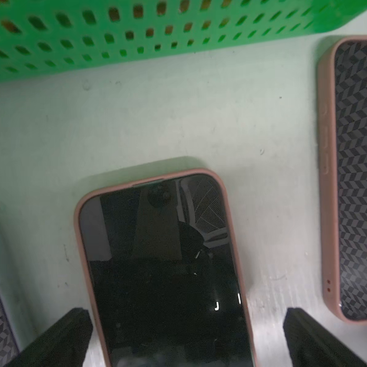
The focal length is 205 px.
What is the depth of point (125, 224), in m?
0.101
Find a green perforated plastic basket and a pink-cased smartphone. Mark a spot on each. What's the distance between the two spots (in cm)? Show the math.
Green perforated plastic basket: at (150, 47), depth: about 9.6 cm
Pink-cased smartphone: at (166, 270), depth: about 10.3 cm
Difference in the image plane: about 10.0 cm
Depth difference = 10.3 - 9.6 = 0.7 cm
Distance = sqrt(difference in the image plane^2 + depth difference^2) = sqrt(10.0^2 + 0.7^2) = 10.0 cm
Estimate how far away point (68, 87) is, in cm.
10.5
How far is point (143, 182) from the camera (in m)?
0.099
